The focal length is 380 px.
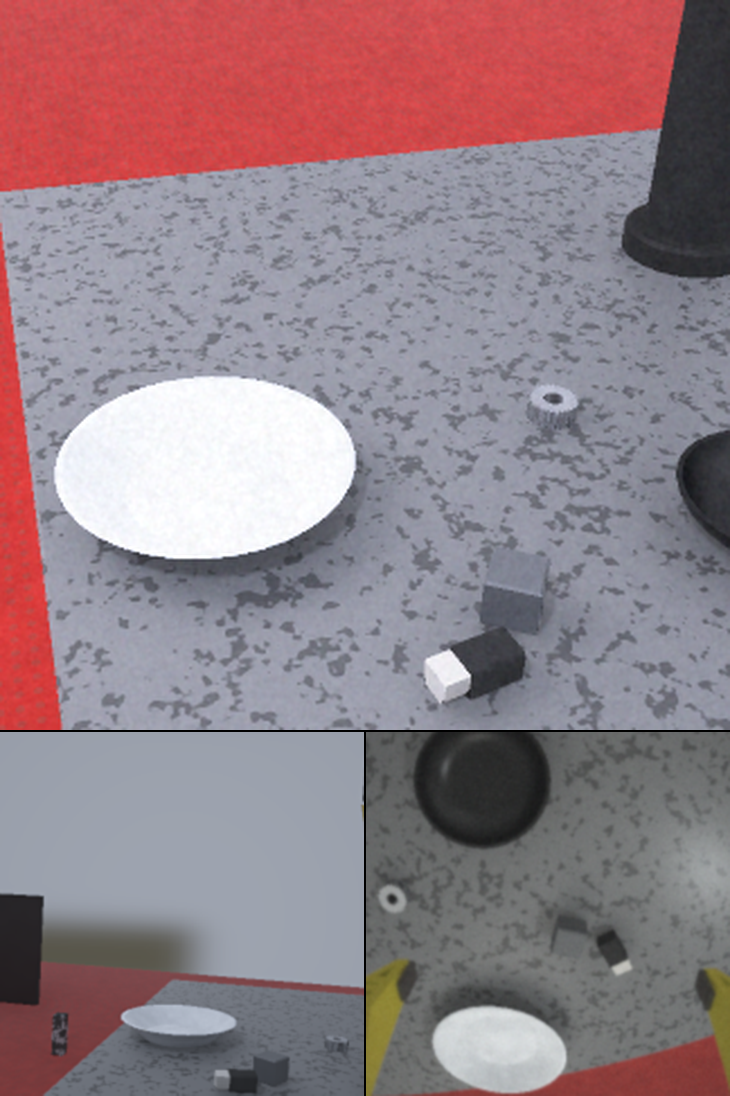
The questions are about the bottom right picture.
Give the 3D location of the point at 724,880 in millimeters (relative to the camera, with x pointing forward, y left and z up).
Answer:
(313, -157, 29)

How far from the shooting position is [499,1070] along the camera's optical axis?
1.418 ft

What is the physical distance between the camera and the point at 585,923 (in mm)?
331

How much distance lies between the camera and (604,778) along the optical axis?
0.276 metres

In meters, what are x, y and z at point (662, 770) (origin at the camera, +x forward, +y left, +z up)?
(0.270, -0.088, 0.111)

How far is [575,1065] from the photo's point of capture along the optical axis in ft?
1.427

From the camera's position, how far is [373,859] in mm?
314

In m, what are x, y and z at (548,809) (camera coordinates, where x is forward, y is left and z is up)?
(0.290, 0.000, 0.082)

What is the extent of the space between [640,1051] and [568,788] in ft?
1.014

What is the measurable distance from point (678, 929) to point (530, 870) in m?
0.147

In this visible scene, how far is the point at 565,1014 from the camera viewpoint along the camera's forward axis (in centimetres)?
39.3

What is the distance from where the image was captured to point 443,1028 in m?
0.382

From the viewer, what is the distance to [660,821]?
290 mm

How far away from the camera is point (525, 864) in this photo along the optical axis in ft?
1.025
